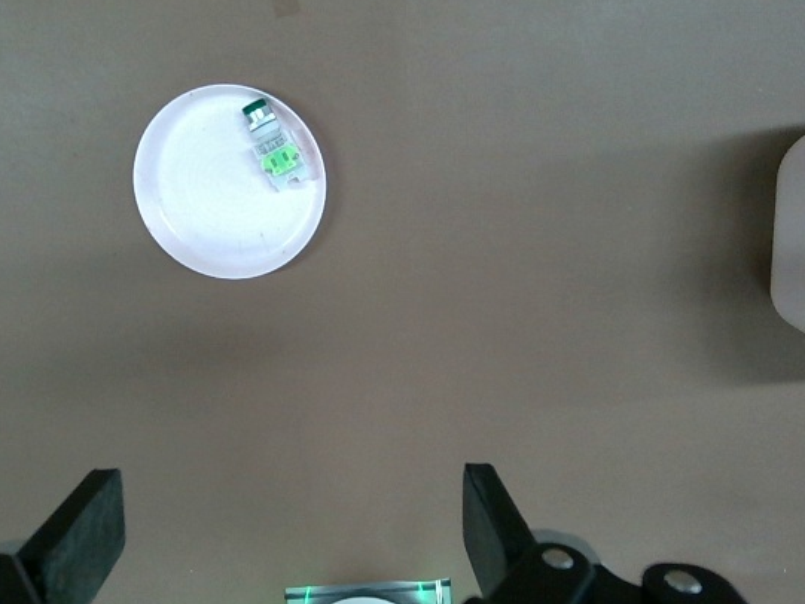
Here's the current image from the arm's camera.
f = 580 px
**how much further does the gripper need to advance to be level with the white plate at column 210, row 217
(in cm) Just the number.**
41.5

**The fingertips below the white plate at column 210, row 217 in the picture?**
yes

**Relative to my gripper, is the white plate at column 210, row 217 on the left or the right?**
left

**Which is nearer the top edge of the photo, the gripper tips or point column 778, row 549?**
the gripper tips

